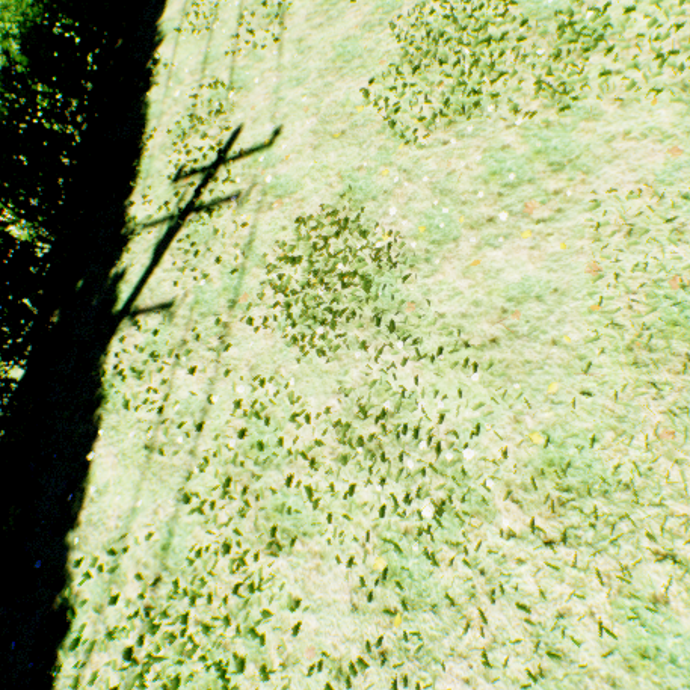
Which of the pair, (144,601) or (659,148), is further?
(144,601)

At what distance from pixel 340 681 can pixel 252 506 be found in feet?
5.42

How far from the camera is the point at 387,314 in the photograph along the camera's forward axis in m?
4.78

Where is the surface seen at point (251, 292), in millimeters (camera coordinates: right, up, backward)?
(-1099, 664, -5976)

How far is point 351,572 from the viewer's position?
4177 millimetres

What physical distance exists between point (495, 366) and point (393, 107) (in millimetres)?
3603

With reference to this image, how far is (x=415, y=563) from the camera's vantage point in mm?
3900

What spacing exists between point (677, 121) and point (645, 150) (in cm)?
36

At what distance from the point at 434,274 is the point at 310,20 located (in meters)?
5.41

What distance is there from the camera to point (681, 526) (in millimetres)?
3006

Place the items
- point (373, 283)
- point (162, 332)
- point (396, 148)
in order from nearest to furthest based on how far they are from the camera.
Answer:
point (373, 283) → point (396, 148) → point (162, 332)

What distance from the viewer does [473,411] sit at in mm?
4004

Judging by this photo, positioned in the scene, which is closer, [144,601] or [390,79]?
[144,601]

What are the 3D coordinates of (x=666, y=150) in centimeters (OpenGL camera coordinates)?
(276, 167, -373)

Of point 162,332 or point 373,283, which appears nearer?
point 373,283

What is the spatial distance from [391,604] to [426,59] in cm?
587

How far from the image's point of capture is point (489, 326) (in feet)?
13.6

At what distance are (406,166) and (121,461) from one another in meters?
4.81

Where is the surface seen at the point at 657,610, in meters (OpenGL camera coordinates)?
(1.96, -1.65, -2.96)

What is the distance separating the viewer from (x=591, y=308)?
3.70m

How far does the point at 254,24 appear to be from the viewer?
8.24 meters

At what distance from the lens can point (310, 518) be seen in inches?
179

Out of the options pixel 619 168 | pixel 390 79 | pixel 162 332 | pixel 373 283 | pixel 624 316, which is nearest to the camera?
pixel 624 316
